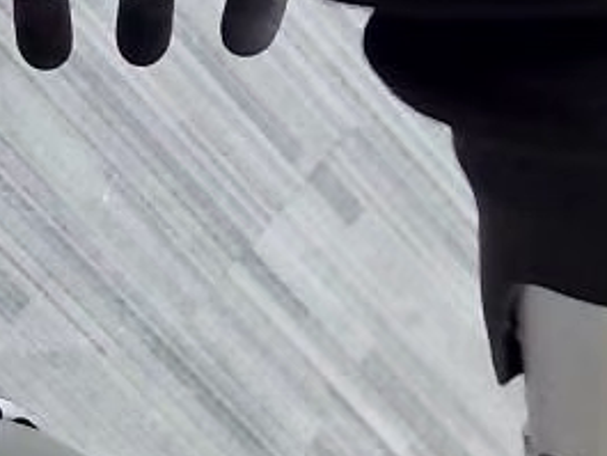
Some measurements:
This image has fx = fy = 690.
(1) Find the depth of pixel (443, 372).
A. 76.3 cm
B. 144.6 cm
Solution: A
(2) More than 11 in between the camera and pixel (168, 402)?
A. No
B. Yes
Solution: B
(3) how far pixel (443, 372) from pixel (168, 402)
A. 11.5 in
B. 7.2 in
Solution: A
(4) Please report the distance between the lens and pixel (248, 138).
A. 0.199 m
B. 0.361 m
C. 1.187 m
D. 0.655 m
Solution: D
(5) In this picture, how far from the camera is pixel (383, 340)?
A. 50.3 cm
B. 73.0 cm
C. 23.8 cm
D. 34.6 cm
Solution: B
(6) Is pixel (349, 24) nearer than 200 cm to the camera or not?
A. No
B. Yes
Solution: B
